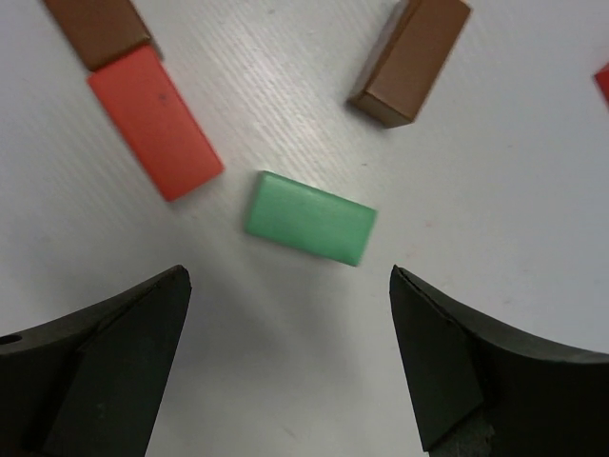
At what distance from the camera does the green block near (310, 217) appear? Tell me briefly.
Close to 0.174m.
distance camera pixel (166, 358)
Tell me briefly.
Roughly 0.126m from the viewpoint.
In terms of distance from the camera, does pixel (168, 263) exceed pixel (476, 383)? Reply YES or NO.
YES
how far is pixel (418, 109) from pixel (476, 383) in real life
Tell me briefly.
Approximately 0.134m.
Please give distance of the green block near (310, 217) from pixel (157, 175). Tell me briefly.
About 0.070m apart.
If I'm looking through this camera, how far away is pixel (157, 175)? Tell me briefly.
Approximately 0.159m.
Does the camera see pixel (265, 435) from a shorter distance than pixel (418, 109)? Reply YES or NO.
NO
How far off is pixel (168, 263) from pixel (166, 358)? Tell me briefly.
Looks like 0.077m.
